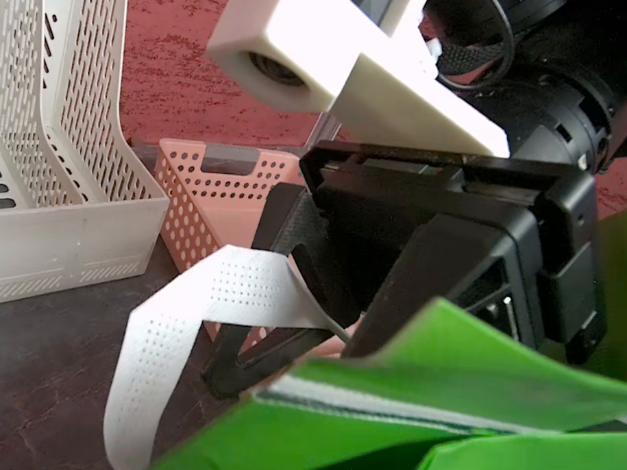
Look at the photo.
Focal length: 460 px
* **camera range to pixel 207,81:** 687mm
* **camera range to pixel 294,31:** 110mm
* **camera range to pixel 38,460:** 264mm
